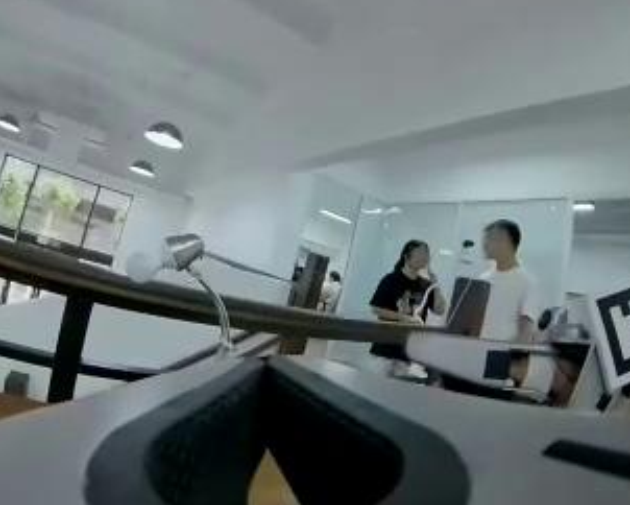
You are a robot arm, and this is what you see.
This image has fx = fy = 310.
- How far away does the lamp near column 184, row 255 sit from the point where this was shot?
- 46.2 cm.
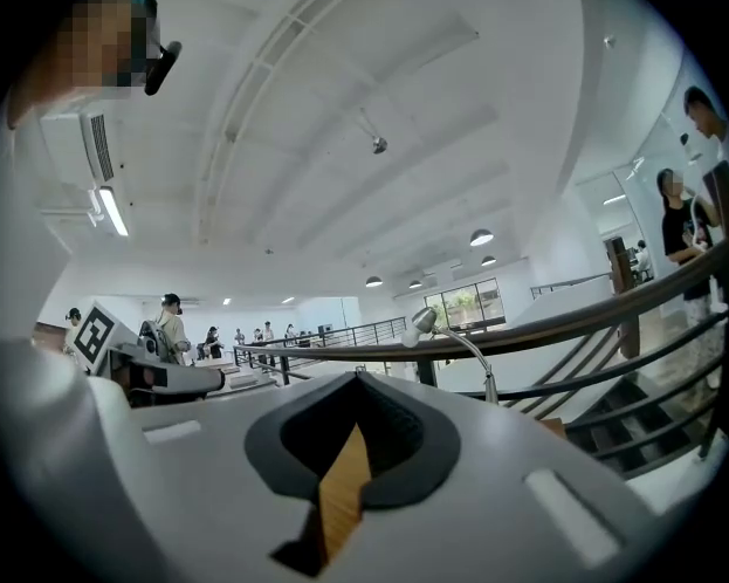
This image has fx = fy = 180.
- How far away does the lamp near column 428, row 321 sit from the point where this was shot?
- 41.2 cm.
